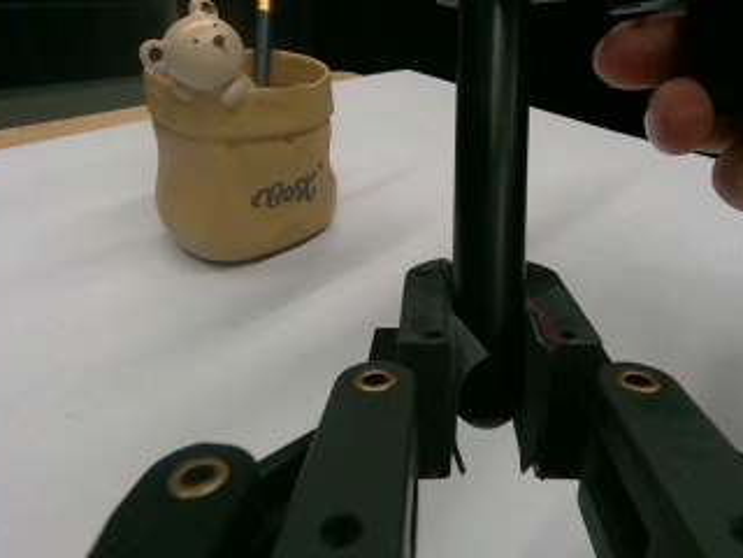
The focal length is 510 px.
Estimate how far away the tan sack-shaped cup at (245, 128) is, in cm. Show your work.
Real size ≈ 7.2 cm
Edges: (156, 138), (329, 119)
Size in pixels = √((329 − 156)² + (138 − 119)²) = 174 px
Distance = focal length × real size / size in pixels = 510 × 7.2 / 174 = 21.1 cm
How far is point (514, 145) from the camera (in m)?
0.07
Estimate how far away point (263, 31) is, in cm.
24.0
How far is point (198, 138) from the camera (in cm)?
19.8
